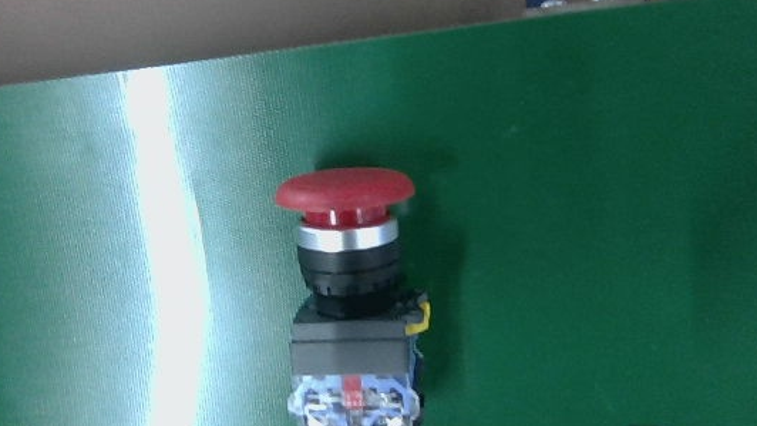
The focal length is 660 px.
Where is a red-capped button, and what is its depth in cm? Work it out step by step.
Location: (336, 198)
Endpoints: (276, 201), (413, 194)
Apparent size = sqrt((413 - 276)**2 + (201 - 194)**2) = 137 px
Actual size ~ 3.8 cm
Distance = focal length * actual size / apparent size = 660 * 3.8 / 137 = 18.3 cm
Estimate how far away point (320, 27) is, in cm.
26.8
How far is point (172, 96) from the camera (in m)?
0.208
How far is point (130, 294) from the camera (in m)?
0.219
